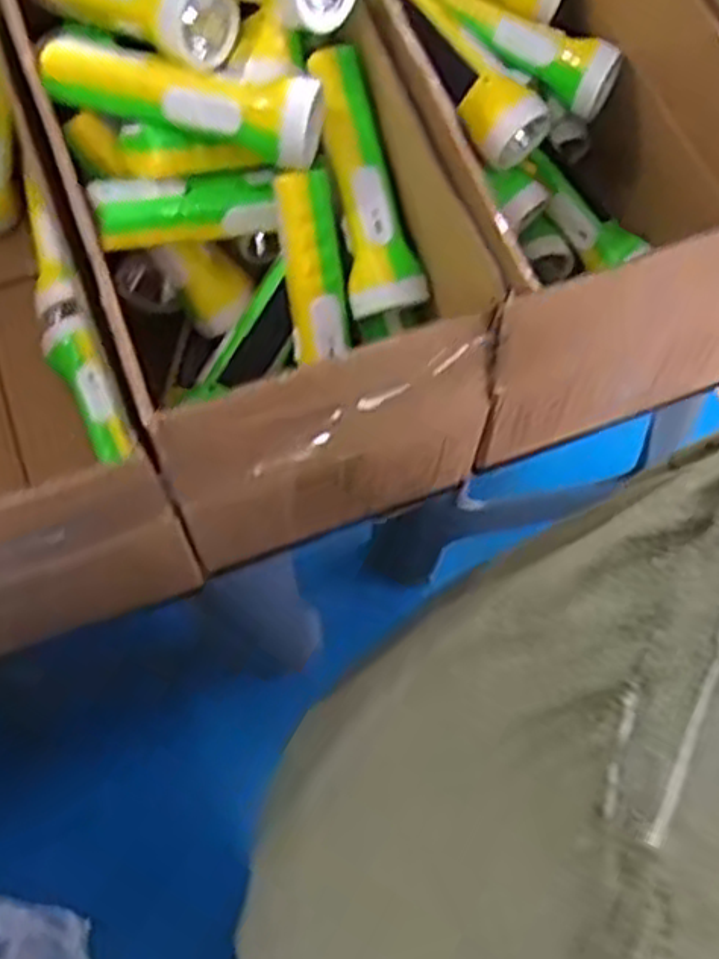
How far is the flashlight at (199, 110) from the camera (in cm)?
59.0
